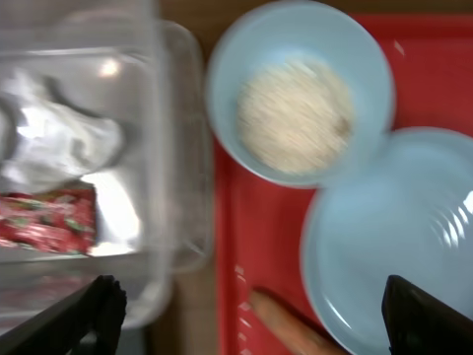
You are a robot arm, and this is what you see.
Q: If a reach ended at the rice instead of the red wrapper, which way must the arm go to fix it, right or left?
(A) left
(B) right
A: (A) left
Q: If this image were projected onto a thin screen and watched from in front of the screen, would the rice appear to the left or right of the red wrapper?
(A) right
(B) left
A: (A) right
